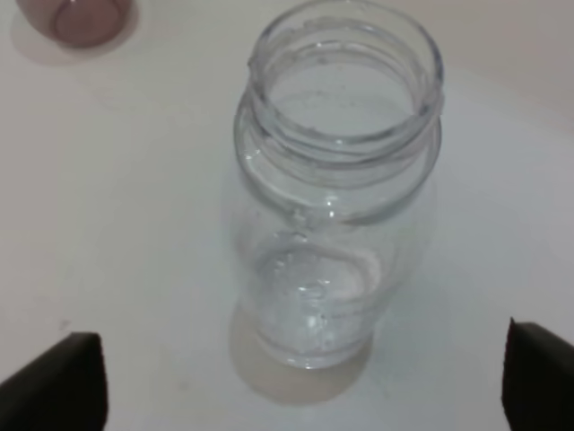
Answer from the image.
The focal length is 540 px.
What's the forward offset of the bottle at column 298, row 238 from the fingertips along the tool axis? 0.143 m
